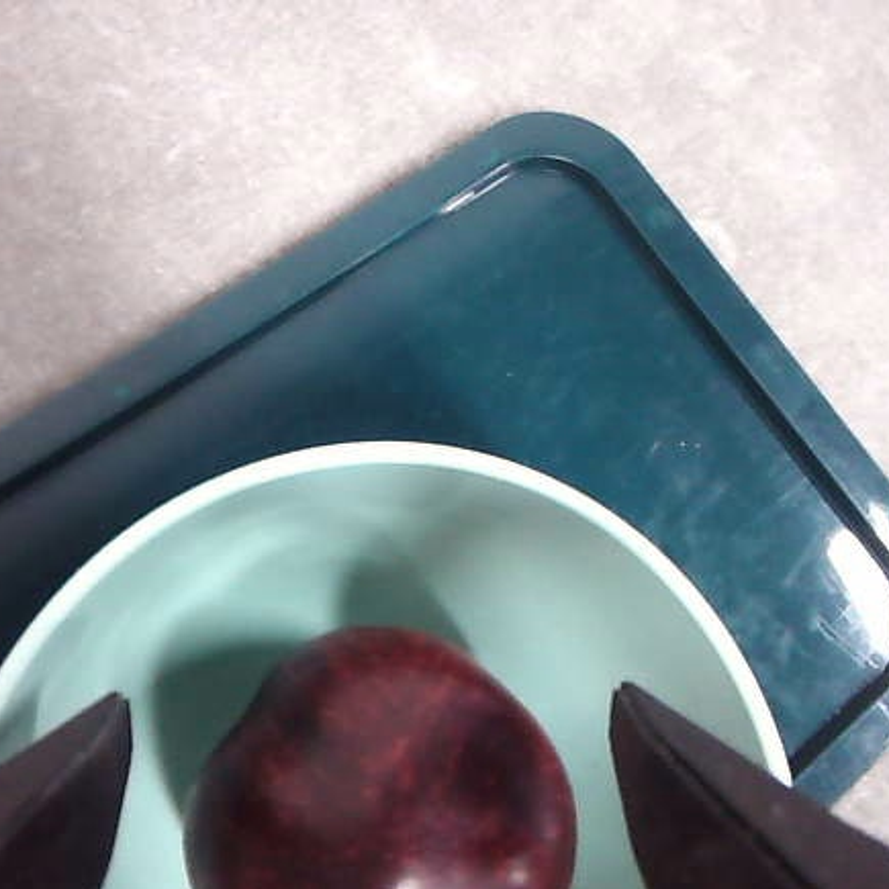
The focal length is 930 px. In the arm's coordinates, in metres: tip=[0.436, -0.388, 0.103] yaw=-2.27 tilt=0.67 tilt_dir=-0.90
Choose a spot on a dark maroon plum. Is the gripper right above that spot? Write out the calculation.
Dark maroon plum: pixel (381, 808)
Where the gripper would land: (373, 718)
Error right in the image: about 0.000 m
Error up in the image: about -0.011 m
Image right, in the arm's axes = (cos(yaw), sin(yaw)) = (cos(-2.27), sin(-2.27)) = (-0.644, -0.765)
Image up, in the arm's axes = (-sin(yaw), cos(yaw)) = (0.765, -0.644)
Move = error right * image right + error up * image up = 0.000 * (-0.644, -0.765) + (-0.011) * (0.765, -0.644) = (-0.008, 0.007) m
Target = tip + move = (0.436, -0.388) + (-0.008, 0.007) = (0.428, -0.381) m
Length of the move = sqrt((-0.008)^2 + 0.007^2) = 0.011 m
Lined up (within 0.02 m)? 0.011 < 0.02, so yes
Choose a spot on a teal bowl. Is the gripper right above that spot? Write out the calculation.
Teal bowl: pixel (575, 593)
Where the gripper would land: (373, 718)
Error right in the image: about 0.038 m
Error up in the image: about 0.023 m
Image right, in the arm's axes = (cos(yaw), sin(yaw)) = (cos(-2.27), sin(-2.27)) = (-0.644, -0.765)
Image up, in the arm's axes = (-sin(yaw), cos(yaw)) = (0.765, -0.644)
Move = error right * image right + error up * image up = 0.038 * (-0.644, -0.765) + 0.023 * (0.765, -0.644) = (-0.007, -0.044) m
Target = tip + move = (0.436, -0.388) + (-0.007, -0.044) = (0.429, -0.432) m
Length of the move = sqrt((-0.007)^2 + (-0.044)^2) = 0.045 m
Lined up (within 0.02 m)? 0.045 >= 0.02, so no
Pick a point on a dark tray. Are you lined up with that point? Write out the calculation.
Dark tray: pixel (626, 368)
Where the gripper would land: (373, 718)
Error right in the image: about 0.067 m
Error up in the image: about 0.081 m
Image right, in the arm's axes = (cos(yaw), sin(yaw)) = (cos(-2.27), sin(-2.27)) = (-0.644, -0.765)
Image up, in the arm's axes = (-sin(yaw), cos(yaw)) = (0.765, -0.644)
Move = error right * image right + error up * image up = 0.067 * (-0.644, -0.765) + 0.081 * (0.765, -0.644) = (0.019, -0.103) m
Target = tip + move = (0.436, -0.388) + (0.019, -0.103) = (0.455, -0.491) m
Length of the move = sqrt(0.019^2 + (-0.103)^2) = 0.105 m
Lined up (within 0.02 m)? 0.105 >= 0.02, so no
